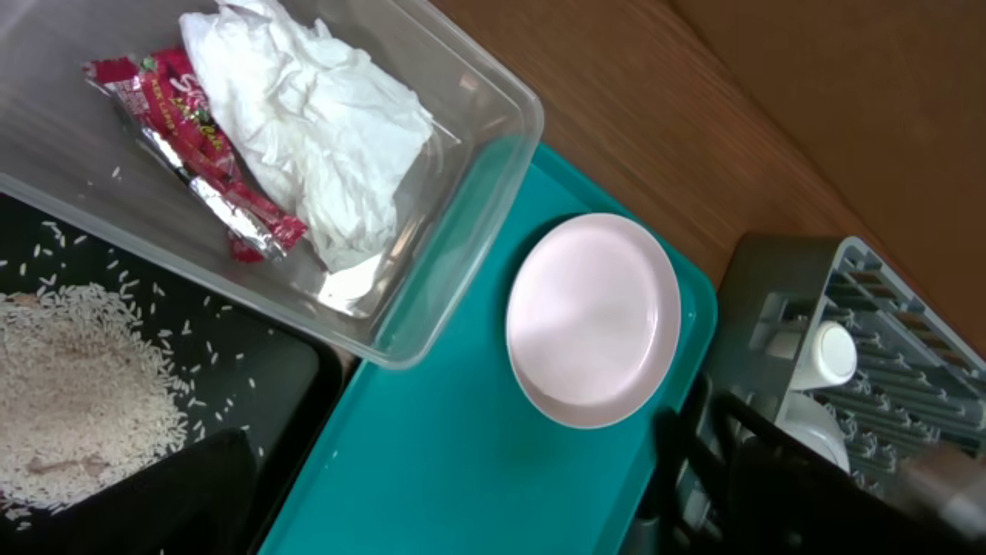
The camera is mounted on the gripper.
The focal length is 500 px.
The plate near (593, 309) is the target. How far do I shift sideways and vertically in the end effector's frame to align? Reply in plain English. To line the gripper up with the plate near (593, 309) in its own frame, it should move 89 mm right and 150 mm down.
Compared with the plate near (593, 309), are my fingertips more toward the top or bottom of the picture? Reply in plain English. The fingertips are closer to the bottom edge than the plate near (593, 309).
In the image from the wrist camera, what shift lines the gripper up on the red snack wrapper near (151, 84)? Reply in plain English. In its own frame, the gripper should go toward the red snack wrapper near (151, 84) by 188 mm left and 49 mm up.
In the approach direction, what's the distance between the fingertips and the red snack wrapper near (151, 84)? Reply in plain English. The forward offset of the red snack wrapper near (151, 84) from the gripper's fingertips along the approach axis is 219 mm.
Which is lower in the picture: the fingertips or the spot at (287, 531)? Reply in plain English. The spot at (287, 531) is lower in the picture.
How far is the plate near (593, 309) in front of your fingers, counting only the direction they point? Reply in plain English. Counting only the direction the gripper points, the plate near (593, 309) is ahead of the jaw tips by 322 mm.
